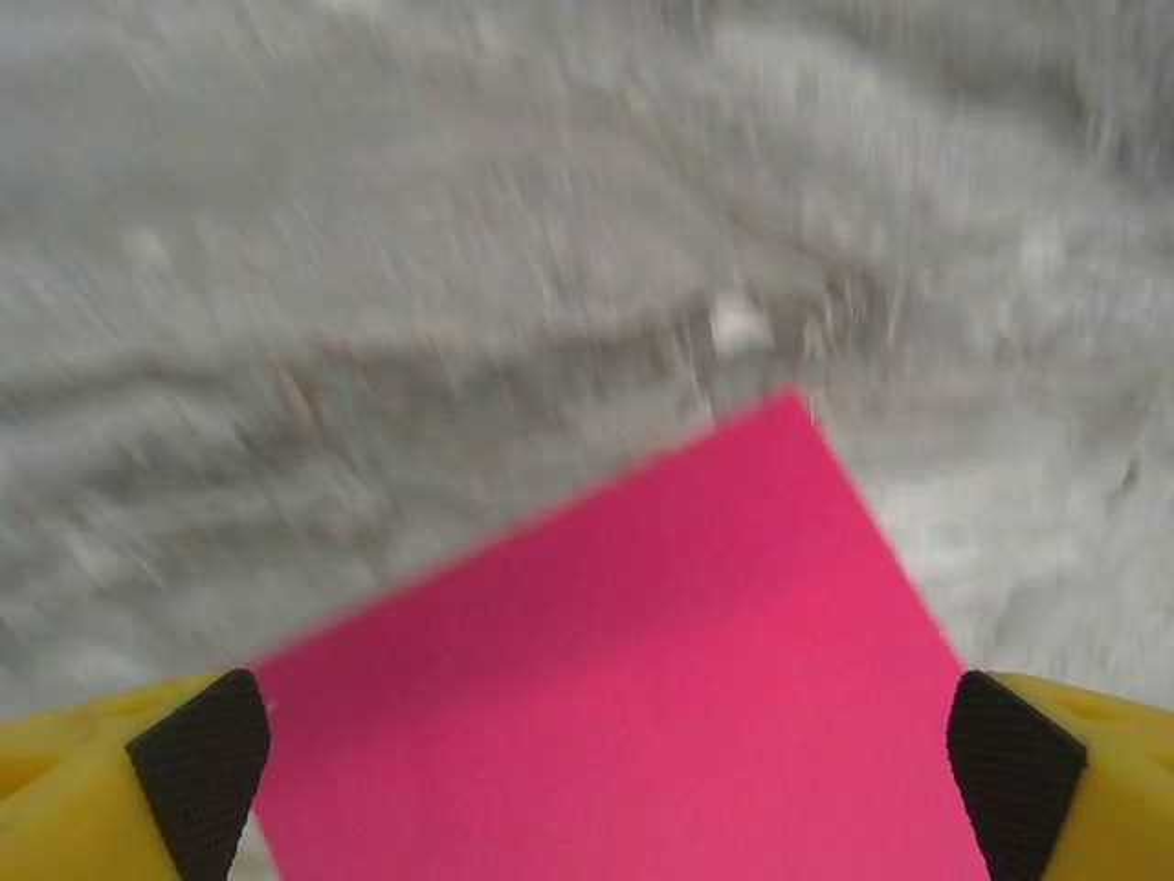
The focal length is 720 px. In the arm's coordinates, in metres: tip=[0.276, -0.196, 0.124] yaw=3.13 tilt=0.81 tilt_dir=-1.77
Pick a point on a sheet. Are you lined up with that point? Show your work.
Sheet: at (624, 680)
Where the gripper would land if it went straight down: (526, 705)
Gap right in the image ≈ 0.026 m
Gap up in the image ≈ 0.007 m
Image right, in the arm's axes = (cos(yaw), sin(yaw)) = (cos(3.13), sin(3.13)) = (-1.000, 0.012)
Image up, in the arm's axes = (-sin(yaw), cos(yaw)) = (-0.012, -1.000)
Move = gap right * image right + gap up * image up = 0.026 * (-1.000, 0.012) + 0.007 * (-0.012, -1.000) = (-0.026, -0.007) m
Goal = tip + move = (0.276, -0.196) + (-0.026, -0.007) = (0.250, -0.203) m
Distance to move = sqrt((-0.026)^2 + (-0.007)^2) = 0.027 m
Lined up (within 0.02 m)? 0.027 >= 0.02, so no
